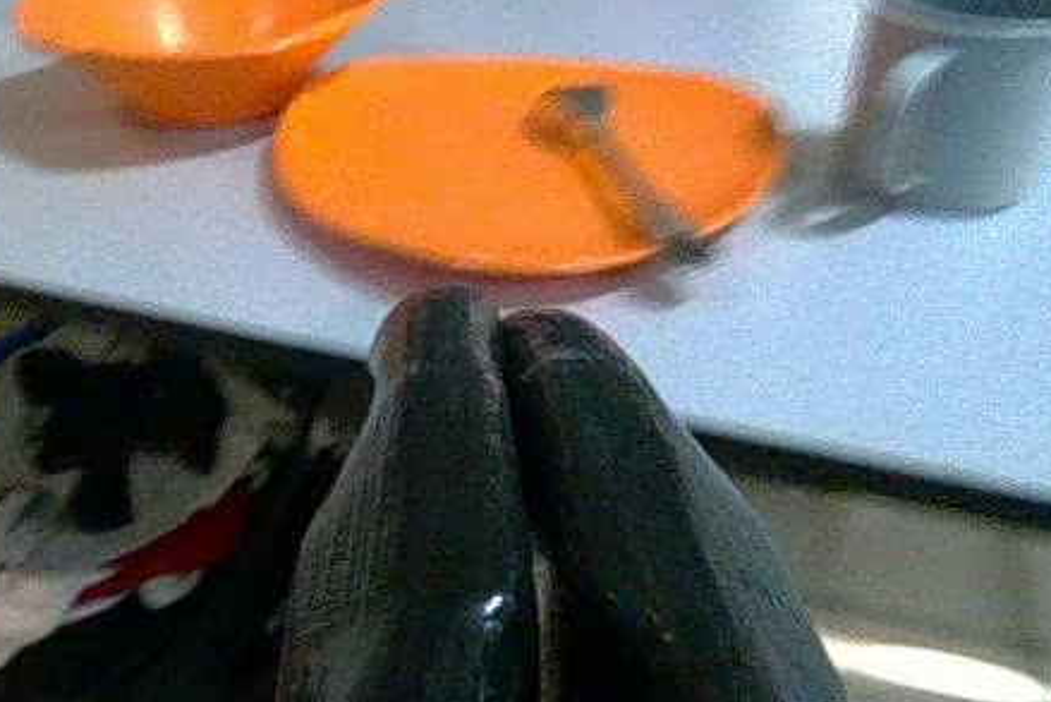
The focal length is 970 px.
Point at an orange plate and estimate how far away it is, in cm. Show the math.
Pixel: (465, 192)
Endpoints: (276, 166), (781, 166)
Apparent size = 781 − 276 = 505 px
Real size ≈ 21.0 cm
Distance from the camera = focal length × real size / apparent size = 970 × 21.0 / 505 = 40.3 cm
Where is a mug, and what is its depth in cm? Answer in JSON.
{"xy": [961, 65], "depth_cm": 35.9}
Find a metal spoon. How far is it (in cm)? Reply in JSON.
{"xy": [566, 116], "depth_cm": 44.1}
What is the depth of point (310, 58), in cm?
46.6
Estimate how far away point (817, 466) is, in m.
0.279
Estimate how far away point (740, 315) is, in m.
0.332
